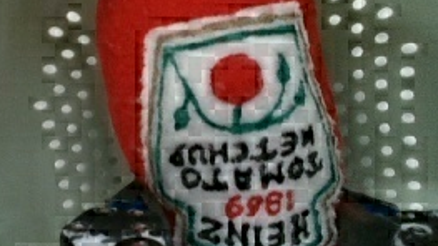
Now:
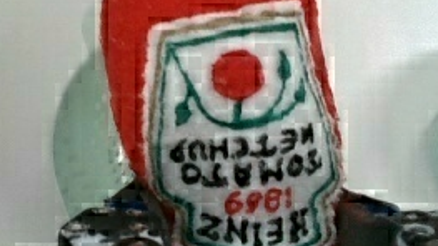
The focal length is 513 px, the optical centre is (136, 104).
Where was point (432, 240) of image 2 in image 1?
on the gripper
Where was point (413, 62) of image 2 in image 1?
out of view
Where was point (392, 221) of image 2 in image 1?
on the gripper
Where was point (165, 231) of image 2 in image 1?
on the gripper
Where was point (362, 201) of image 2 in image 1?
on the gripper
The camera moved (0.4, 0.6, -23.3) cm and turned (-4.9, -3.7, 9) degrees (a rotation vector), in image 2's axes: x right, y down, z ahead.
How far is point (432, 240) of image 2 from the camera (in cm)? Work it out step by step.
Same point in image 1: it moves with the camera, so can't triangulate
Depth by eye ~ 11.7 cm
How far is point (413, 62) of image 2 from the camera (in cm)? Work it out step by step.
Same point in image 1: out of view, so can't triangulate
Depth by eye ~ 35.3 cm
